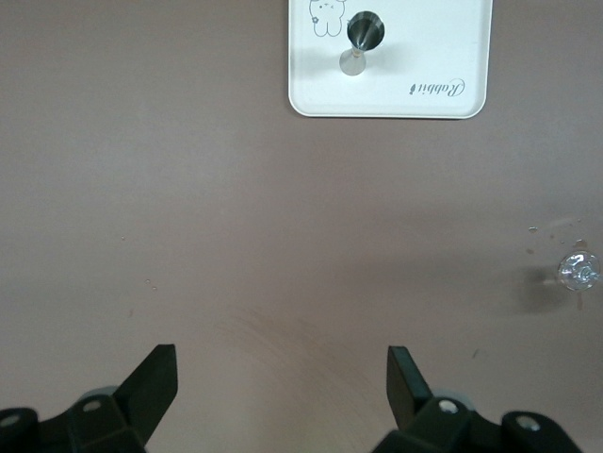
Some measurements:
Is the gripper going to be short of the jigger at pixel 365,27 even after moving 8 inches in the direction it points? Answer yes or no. yes
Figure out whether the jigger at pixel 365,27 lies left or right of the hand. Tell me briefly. Looks like right.
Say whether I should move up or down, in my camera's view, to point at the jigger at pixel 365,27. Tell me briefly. Up.
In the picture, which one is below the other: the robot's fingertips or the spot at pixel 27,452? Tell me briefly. The spot at pixel 27,452 appears below the robot's fingertips in the picture.
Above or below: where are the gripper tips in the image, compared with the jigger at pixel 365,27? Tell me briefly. In the image, the gripper tips are below the jigger at pixel 365,27.
